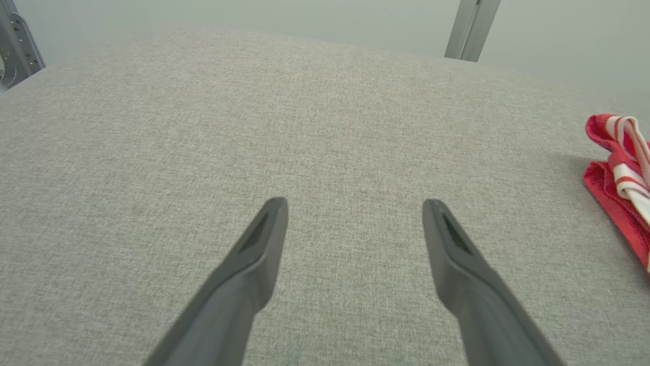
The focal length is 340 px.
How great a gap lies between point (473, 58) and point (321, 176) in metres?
0.644

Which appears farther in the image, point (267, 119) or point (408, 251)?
point (267, 119)

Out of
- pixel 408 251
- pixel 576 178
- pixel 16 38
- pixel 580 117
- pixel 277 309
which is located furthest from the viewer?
pixel 16 38

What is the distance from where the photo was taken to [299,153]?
24.2 cm

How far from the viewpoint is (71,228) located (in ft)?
0.619

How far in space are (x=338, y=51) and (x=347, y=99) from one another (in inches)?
4.92

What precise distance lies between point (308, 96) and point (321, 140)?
0.065m

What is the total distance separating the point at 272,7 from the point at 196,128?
55.3 centimetres

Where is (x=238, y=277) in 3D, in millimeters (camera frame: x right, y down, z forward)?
(-20, 21, 76)

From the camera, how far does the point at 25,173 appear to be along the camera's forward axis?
0.716ft

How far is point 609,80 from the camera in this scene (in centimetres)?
69.7

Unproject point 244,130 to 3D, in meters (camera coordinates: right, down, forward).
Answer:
(-0.060, -0.040, 0.257)

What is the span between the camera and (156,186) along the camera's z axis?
213 millimetres

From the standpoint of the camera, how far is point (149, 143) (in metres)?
0.241

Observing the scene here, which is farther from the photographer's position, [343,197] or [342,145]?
[342,145]

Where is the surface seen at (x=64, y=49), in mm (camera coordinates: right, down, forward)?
(-638, -328, 837)

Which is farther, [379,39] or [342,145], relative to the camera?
[379,39]

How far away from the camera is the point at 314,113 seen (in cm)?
27.9

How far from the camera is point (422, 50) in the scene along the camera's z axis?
71.6 centimetres

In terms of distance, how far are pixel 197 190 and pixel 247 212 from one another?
37 millimetres

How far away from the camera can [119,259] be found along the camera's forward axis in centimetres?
17.7

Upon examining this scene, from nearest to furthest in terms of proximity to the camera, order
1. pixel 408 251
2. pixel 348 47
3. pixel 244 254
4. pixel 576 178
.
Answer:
pixel 244 254 → pixel 408 251 → pixel 576 178 → pixel 348 47
